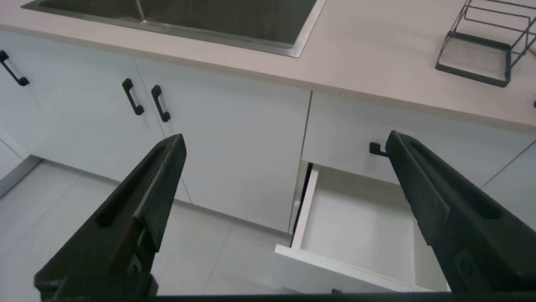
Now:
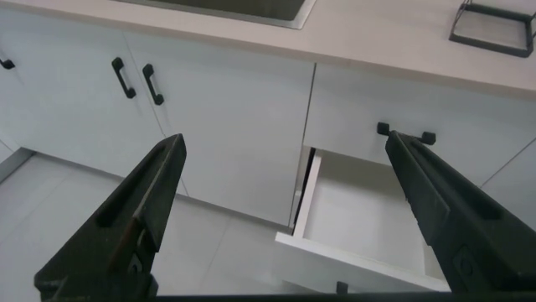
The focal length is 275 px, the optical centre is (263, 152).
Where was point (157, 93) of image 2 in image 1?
[164, 111]
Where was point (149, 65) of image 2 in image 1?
[157, 86]
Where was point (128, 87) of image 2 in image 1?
[137, 105]
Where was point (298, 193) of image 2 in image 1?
[297, 203]
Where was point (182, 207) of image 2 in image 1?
[186, 213]
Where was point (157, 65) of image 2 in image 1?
[164, 86]
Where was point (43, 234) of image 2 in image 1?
[53, 239]
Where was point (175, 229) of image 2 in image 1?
[179, 234]
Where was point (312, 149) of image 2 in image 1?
[310, 164]
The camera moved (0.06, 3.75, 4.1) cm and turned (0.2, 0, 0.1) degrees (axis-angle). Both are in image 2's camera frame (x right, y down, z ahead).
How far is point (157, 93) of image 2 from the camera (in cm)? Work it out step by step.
Match in image 1: (164, 111)
Lens distortion: small
Without the rotation = (164, 111) rotated by (-0.2, 0, -0.1) degrees = (164, 112)
Disparity in y = 112 - 93 = 19 px
Pixels from centre = 112 - 152 = -40 px
Depth = (focal length × move down - pixels from centre × move ahead) / disparity = (275 × 3.75 - (-40) × 4.1) / 19 = (1031.25 - (-164)) / 19 = 1195.25 / 19 = 62.9 cm
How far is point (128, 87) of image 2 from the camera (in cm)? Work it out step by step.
Match in image 1: (137, 105)
Lens distortion: small
Without the rotation = (137, 105) rotated by (-0.2, 0, -0.1) degrees = (137, 106)
Disparity in y = 106 - 87 = 19 px
Pixels from centre = 106 - 152 = -46 px
Depth = (focal length × move down - pixels from centre × move ahead) / disparity = (275 × 3.75 - (-46) × 4.1) / 19 = (1031.25 - (-188.6)) / 19 = 1219.85 / 19 = 64.2 cm
